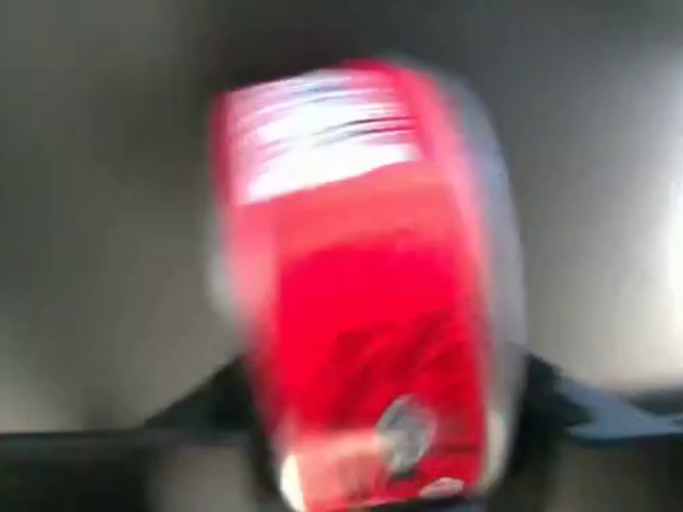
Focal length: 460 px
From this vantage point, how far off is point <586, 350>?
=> Roughly 0.187 metres.
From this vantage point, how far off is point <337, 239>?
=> Roughly 0.066 metres.
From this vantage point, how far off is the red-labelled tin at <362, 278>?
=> Roughly 0.065 metres.
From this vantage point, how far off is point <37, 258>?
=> Roughly 0.133 metres.
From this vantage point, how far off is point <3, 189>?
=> Roughly 0.122 metres.
